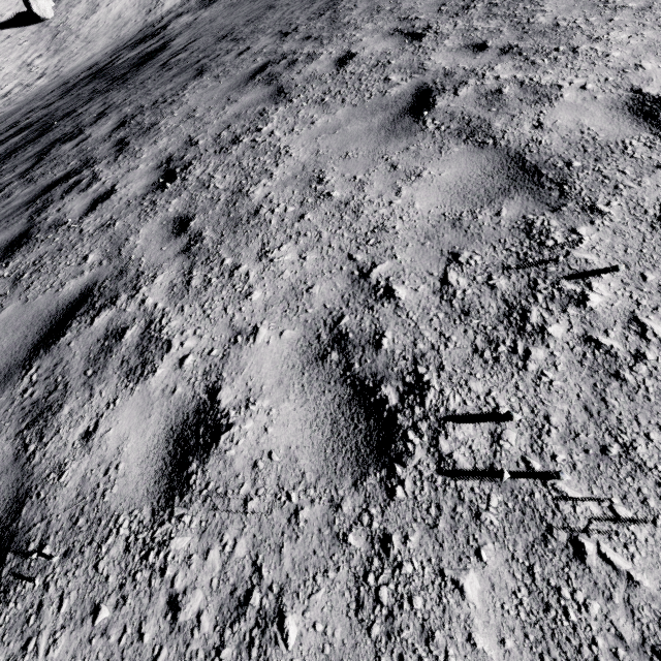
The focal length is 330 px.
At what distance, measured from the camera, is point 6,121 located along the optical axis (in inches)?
650

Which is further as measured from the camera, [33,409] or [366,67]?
[366,67]

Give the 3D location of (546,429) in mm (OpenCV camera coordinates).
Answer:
(986, 449, 1506)

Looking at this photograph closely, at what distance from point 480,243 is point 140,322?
2.57 m

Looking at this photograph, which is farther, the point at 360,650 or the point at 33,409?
the point at 33,409

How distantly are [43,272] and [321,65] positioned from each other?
4.86m

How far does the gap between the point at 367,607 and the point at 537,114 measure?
3787 millimetres

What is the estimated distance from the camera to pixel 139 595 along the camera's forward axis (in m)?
1.51

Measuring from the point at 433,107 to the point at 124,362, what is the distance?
3718 mm

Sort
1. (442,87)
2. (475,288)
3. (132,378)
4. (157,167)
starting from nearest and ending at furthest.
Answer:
(475,288) < (132,378) < (442,87) < (157,167)

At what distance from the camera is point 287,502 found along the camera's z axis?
159cm

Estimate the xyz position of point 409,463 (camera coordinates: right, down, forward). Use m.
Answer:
(0.37, 0.63, 1.56)

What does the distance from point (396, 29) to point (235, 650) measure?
24.3 feet

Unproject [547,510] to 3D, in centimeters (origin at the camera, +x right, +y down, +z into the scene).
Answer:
(88, 73, 134)

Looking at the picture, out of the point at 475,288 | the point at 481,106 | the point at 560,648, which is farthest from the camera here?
the point at 481,106

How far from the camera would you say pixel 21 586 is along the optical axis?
1643 mm

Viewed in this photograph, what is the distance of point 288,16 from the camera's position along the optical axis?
8797mm

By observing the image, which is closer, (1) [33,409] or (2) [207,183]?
(1) [33,409]

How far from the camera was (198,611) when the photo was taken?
4.67ft

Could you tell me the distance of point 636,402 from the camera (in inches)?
58.3

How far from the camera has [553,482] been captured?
1388mm

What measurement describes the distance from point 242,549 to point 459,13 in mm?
7041

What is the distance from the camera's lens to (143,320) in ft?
8.51
